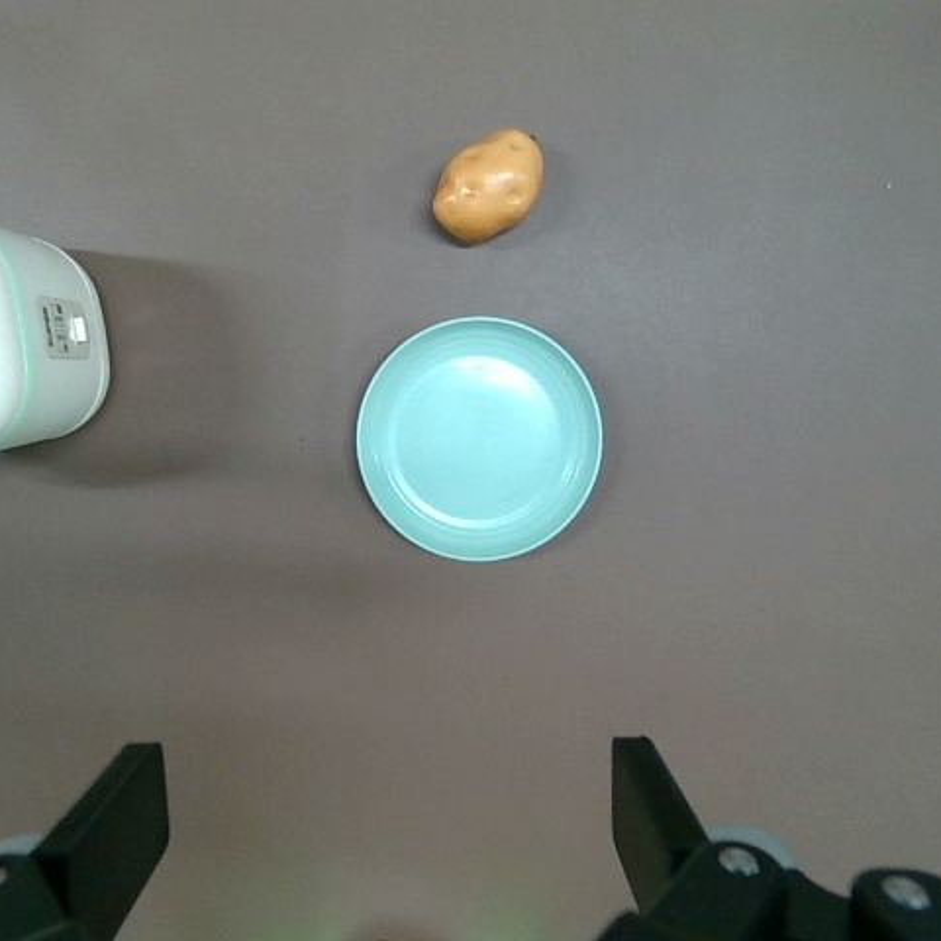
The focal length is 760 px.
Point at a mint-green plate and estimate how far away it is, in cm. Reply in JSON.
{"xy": [481, 416], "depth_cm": 62.5}
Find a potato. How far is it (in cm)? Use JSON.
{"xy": [489, 185], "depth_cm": 55.5}
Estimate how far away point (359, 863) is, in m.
0.692
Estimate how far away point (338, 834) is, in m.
0.688
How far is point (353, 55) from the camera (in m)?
0.594
